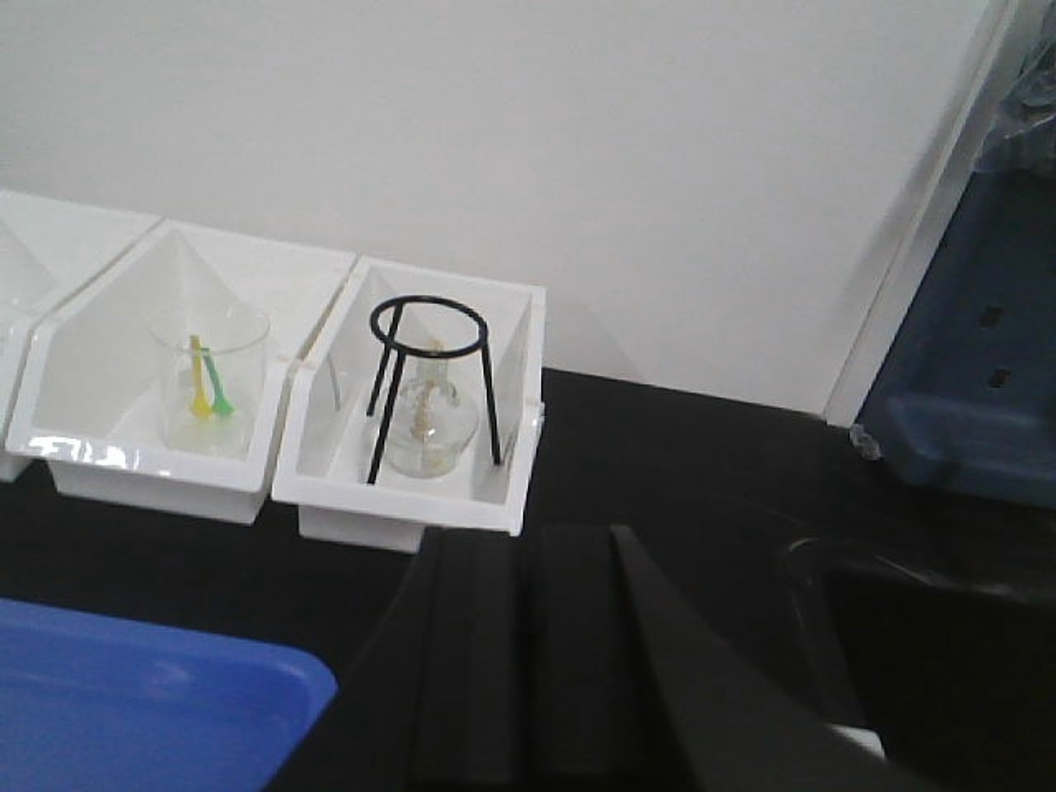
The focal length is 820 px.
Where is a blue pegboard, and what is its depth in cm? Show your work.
Location: (959, 411)
Opposite edges: (957, 208), (957, 490)
Size in pixels = 490 − 208 = 282 px
Real size ≈ 22.8 cm
Depth = focal length × real size ÷ size in pixels = 820 × 22.8 ÷ 282 = 66.3 cm
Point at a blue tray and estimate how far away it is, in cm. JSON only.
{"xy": [116, 705], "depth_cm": 42.1}
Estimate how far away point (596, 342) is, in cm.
75.5
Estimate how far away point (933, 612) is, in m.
0.593
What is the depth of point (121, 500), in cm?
53.2
